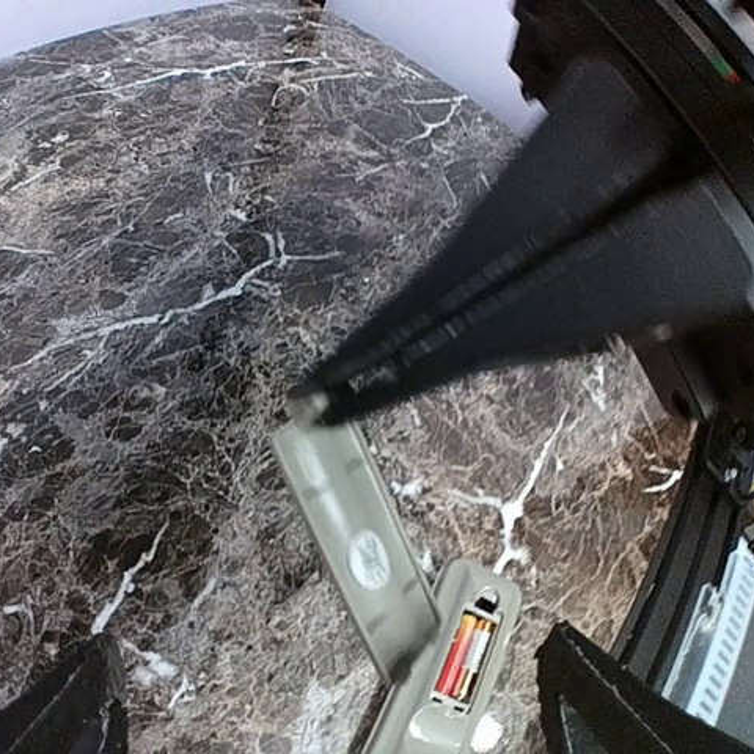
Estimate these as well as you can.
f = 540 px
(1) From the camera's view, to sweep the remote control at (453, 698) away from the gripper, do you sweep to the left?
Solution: no
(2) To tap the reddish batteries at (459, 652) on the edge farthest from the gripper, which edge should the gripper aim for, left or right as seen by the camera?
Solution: right
